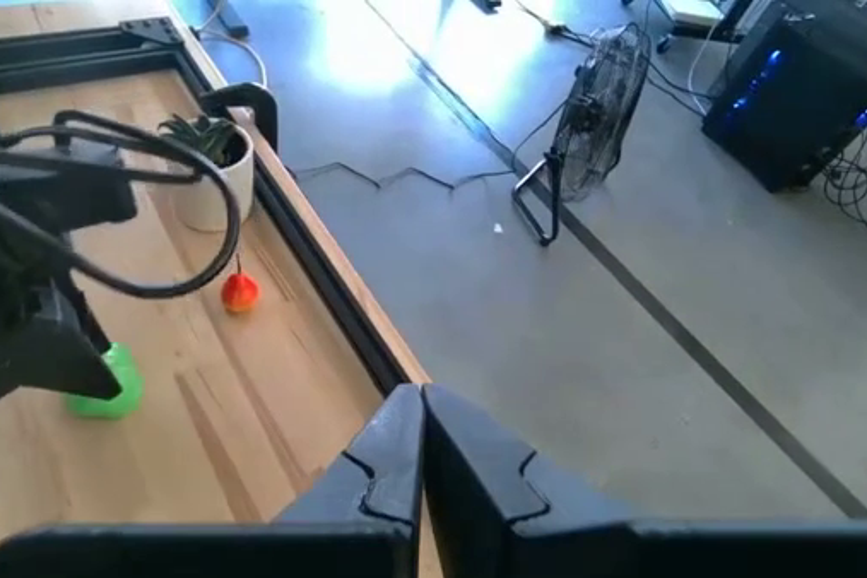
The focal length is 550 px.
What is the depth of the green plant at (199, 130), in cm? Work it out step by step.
Physical span ≈ 5.2 cm
Opposite edges: (171, 115), (228, 145)
Apparent span = √((228 - 171)² + (145 - 115)²) = 64 px
Depth = focal length · physical span / apparent span = 550 · 5.2 / 64 = 44.7 cm
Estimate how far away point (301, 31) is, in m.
2.470
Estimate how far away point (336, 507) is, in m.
0.060
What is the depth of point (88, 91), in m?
0.612
